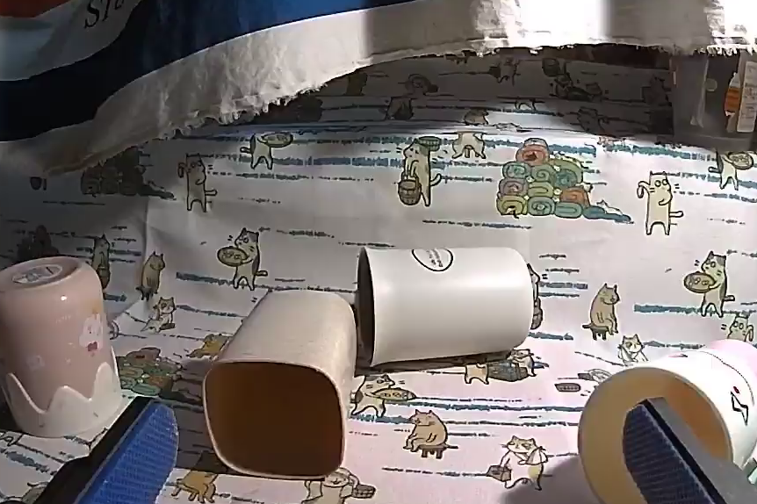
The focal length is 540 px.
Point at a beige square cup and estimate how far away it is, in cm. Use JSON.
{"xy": [277, 387], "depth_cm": 24.1}
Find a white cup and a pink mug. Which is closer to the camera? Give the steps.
White cup: pixel (428, 300), depth ~ 34.1 cm
Pink mug: pixel (42, 327), depth ~ 24.8 cm
Compare the depths: 24.8 < 34.1
Closer to the camera: pink mug
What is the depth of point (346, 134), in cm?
43.4
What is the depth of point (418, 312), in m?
0.339
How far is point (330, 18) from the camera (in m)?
0.347
